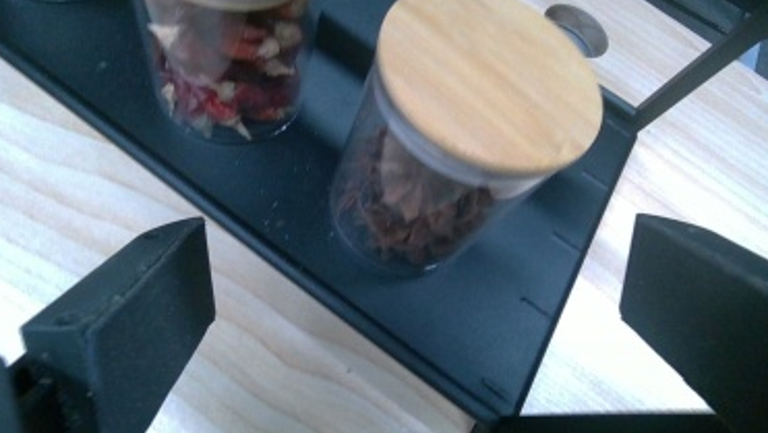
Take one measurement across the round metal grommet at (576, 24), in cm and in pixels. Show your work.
Actual size ≈ 4.6 cm
Endpoints: (557, 5), (603, 50)
Apparent size = √((603 - 557)² + (50 - 5)²) = 64 px
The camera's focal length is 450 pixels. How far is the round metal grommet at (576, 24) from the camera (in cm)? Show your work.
Distance = focal length × actual size / apparent size = 450 × 4.6 / 64 = 32.3 cm
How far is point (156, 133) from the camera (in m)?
0.184
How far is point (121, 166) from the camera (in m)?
0.188
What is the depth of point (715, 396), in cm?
6.9
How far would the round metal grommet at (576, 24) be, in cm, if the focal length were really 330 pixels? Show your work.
Distance = focal length × actual size / apparent size = 330 × 4.6 / 64 = 23.7 cm
